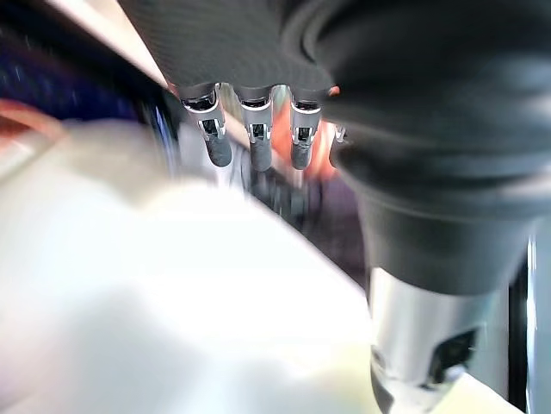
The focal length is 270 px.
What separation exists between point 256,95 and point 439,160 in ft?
0.366

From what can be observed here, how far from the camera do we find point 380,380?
0.080 metres

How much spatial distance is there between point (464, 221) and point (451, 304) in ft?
0.065

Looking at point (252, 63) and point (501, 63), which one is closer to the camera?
point (501, 63)

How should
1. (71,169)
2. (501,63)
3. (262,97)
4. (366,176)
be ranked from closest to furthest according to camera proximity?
(501,63) < (366,176) < (262,97) < (71,169)

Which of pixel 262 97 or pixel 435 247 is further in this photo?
pixel 262 97

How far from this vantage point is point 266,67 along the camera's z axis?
75mm

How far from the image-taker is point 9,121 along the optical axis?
0.861ft

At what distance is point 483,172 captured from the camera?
45 millimetres

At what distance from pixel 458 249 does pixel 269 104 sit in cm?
12.8

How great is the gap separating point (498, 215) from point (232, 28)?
0.065 m

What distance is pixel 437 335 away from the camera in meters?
0.061

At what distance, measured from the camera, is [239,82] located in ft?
0.282

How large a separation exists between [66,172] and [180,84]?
144mm

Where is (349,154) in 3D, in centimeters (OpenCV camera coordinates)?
(1.6, -1.6, 6.1)

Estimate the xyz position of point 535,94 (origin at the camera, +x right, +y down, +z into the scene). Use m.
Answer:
(0.035, -0.018, 0.037)

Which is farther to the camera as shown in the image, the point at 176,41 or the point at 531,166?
the point at 176,41

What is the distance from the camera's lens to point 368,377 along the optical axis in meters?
0.166

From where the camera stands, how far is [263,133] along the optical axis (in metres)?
0.166

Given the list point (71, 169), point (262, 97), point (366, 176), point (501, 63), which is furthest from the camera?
point (71, 169)

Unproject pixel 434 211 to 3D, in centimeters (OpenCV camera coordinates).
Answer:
(2.8, -0.2, 4.9)

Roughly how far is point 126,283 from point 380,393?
0.470 feet

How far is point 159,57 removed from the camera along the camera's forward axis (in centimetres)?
8.1
